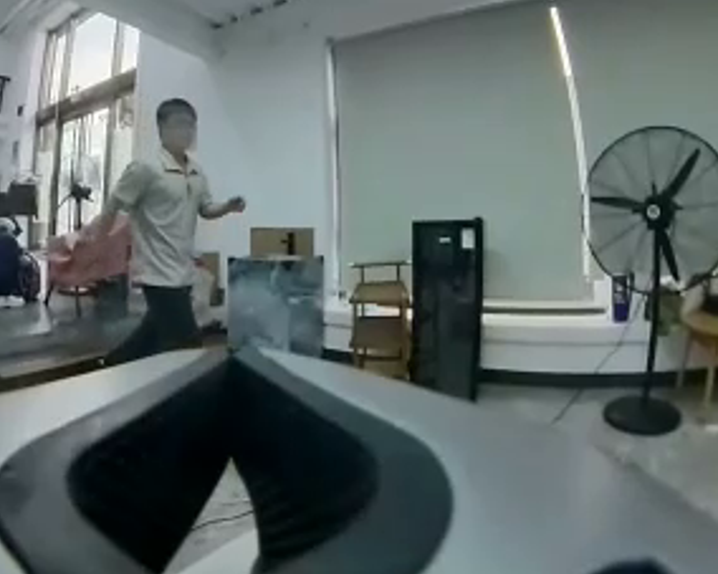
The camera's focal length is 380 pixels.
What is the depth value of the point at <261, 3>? 258cm
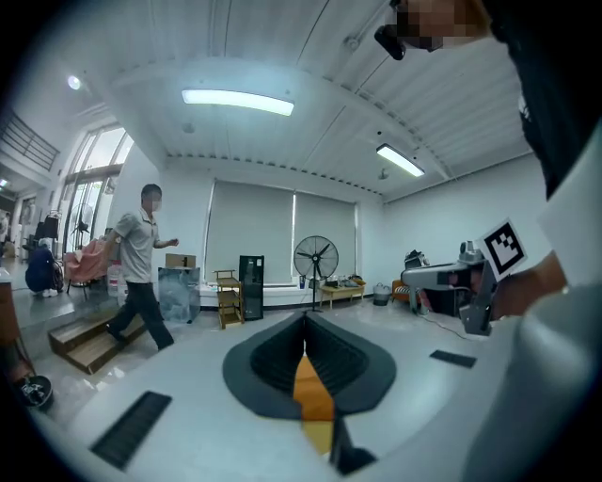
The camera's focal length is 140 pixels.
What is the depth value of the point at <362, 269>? 346cm
